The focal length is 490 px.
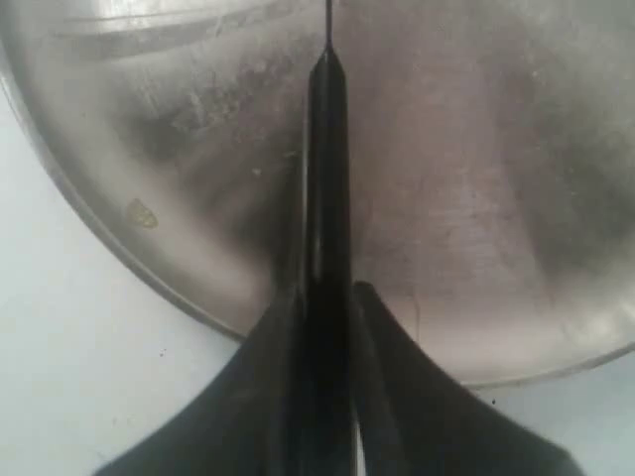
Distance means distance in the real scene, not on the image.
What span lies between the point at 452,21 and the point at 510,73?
0.024 m

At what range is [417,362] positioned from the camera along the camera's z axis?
0.278 ft

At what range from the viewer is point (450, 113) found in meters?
0.152

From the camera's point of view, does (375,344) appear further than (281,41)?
No

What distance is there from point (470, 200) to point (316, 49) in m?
0.066

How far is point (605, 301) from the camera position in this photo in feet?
0.507

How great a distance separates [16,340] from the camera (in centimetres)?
15.1

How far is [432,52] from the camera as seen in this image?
0.490 feet

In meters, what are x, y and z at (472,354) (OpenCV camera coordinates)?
(0.048, 0.043, 0.151)

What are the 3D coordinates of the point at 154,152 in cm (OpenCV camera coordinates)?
(-4.6, -1.8, 14.0)

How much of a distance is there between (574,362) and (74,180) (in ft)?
0.518

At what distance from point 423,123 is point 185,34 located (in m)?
0.075

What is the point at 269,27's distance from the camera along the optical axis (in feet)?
0.463

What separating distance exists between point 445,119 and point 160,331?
111 mm

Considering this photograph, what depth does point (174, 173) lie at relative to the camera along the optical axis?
141 millimetres

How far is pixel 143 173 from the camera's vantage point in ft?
0.457

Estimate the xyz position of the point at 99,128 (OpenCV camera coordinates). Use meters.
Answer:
(-0.060, -0.024, 0.137)

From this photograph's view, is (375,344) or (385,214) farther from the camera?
(385,214)

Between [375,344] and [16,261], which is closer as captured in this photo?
[375,344]

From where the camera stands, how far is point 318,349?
114 mm
